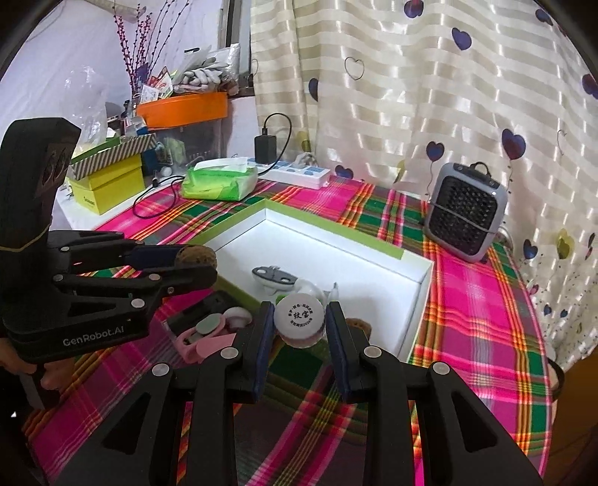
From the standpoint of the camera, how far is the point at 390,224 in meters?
0.364

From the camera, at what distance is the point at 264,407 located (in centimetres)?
14.0

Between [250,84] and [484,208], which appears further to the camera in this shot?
[250,84]

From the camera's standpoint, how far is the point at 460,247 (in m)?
0.281

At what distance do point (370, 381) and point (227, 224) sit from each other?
0.254 m

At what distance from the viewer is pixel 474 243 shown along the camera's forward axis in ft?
0.858

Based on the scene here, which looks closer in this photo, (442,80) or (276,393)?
(276,393)

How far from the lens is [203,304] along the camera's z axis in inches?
7.53

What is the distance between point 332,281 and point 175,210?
30.4 centimetres

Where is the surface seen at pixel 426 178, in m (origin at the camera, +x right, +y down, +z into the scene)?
(0.281, -0.157, 0.430)

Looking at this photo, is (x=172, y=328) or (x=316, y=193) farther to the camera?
(x=316, y=193)

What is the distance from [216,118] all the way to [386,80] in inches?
17.27

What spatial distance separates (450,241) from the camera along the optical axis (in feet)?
0.960

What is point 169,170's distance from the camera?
1.731 ft

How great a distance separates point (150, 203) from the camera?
39.3 cm

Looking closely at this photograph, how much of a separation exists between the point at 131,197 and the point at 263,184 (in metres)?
0.324

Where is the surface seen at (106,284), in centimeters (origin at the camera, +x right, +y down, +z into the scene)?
(-9.8, 1.7, 8.7)

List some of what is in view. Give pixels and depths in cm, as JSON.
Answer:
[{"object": "small round white-lidded jar", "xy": [299, 316], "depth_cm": 11.4}]
